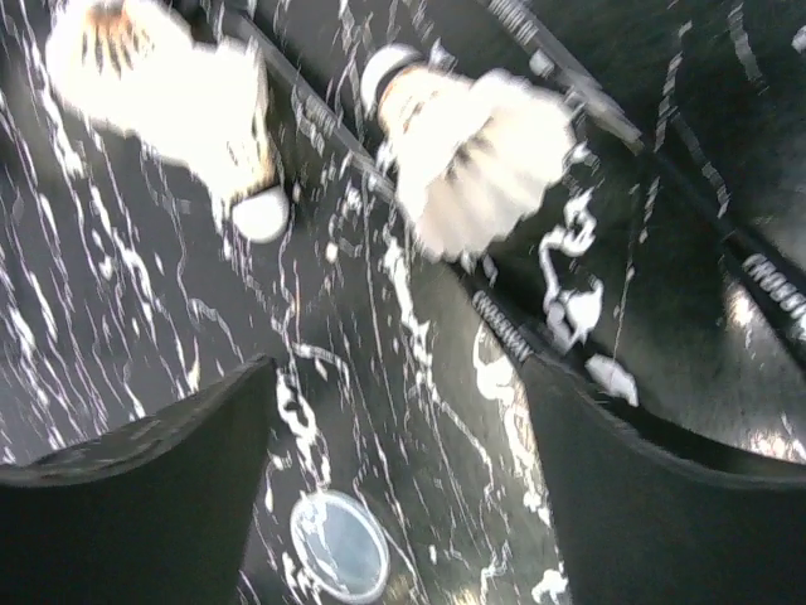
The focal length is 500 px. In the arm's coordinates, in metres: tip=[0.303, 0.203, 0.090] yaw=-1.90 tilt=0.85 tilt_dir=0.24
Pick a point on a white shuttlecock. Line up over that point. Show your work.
White shuttlecock: at (482, 145)
Spot straight below the gripper: (481, 331)
Error right in the picture ≈ -0.001 m
Error up in the picture ≈ 0.072 m
Picture right, in the arm's axes = (cos(yaw), sin(yaw)) = (cos(-1.90), sin(-1.90)) = (-0.323, -0.946)
Picture up, in the arm's axes = (-sin(yaw), cos(yaw)) = (0.946, -0.323)
Move = error right * picture right + error up * picture up = -0.001 * (-0.323, -0.946) + 0.072 * (0.946, -0.323) = (0.068, -0.022) m
New position = tip + move = (0.303, 0.203) + (0.068, -0.022) = (0.371, 0.181) m
Distance to move = sqrt(0.068^2 + (-0.022)^2) = 0.071 m
Lined up before moving (within 0.02 m)? 0.071 >= 0.02, so no
